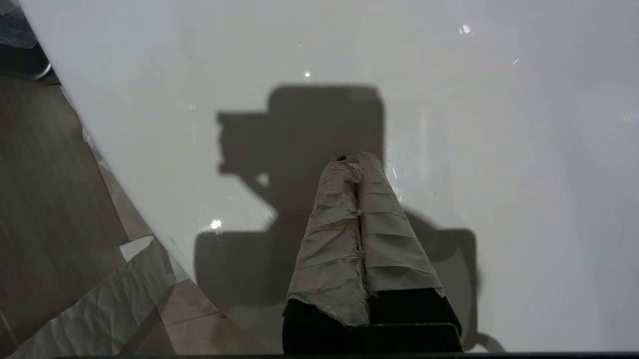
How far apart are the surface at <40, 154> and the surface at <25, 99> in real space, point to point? roughly 3.6 inches
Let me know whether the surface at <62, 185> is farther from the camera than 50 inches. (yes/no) no
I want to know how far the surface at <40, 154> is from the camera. I'd estimate 20.4 inches.
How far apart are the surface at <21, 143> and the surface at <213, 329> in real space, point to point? Somewhere around 19.4 inches.
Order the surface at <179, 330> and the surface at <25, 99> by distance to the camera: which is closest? Going with the surface at <25, 99>.
